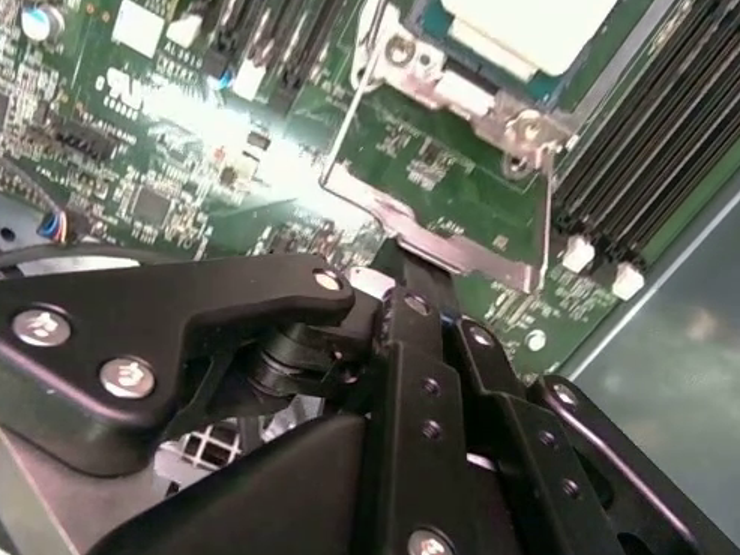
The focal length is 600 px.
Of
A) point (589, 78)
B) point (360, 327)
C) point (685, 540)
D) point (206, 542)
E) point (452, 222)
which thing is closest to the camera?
point (206, 542)

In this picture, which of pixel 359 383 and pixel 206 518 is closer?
pixel 206 518

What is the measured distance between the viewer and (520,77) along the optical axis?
178 mm

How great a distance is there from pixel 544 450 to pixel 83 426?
2.64 inches

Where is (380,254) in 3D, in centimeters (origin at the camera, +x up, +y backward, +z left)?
(0.6, -16.9, -0.3)

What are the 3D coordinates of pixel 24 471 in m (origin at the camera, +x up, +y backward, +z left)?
(-0.022, -0.066, 0.039)

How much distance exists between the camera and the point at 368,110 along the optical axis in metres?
0.19

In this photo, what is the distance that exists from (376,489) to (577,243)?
0.14 metres

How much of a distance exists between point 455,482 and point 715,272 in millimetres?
150

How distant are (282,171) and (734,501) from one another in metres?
0.19

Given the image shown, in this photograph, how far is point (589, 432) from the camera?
11.3 centimetres

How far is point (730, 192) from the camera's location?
7.67 inches

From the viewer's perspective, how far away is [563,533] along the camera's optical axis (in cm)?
7.7

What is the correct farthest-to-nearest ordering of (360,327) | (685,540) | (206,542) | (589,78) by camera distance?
1. (589,78)
2. (360,327)
3. (685,540)
4. (206,542)

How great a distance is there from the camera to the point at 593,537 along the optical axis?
7.9cm

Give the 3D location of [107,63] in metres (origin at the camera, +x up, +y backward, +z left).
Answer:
(0.067, -0.186, 0.082)

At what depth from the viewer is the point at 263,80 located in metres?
0.17

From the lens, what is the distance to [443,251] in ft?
0.55

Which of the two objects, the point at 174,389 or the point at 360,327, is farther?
the point at 360,327

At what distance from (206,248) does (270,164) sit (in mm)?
41

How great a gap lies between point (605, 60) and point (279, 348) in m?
0.14

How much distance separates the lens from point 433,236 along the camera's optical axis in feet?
0.57

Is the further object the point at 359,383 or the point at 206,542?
the point at 359,383
